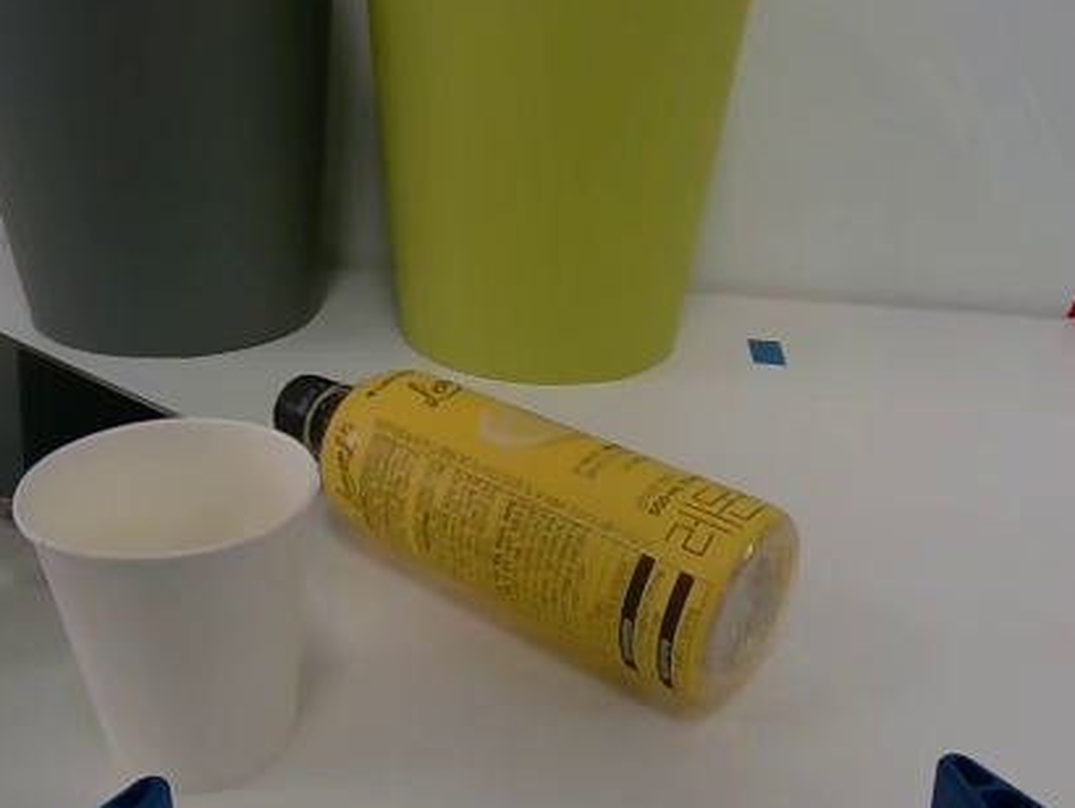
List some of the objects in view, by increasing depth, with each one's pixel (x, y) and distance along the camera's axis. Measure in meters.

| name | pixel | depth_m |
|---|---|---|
| yellow bottle | [667, 583] | 0.292 |
| white paper cup | [174, 552] | 0.300 |

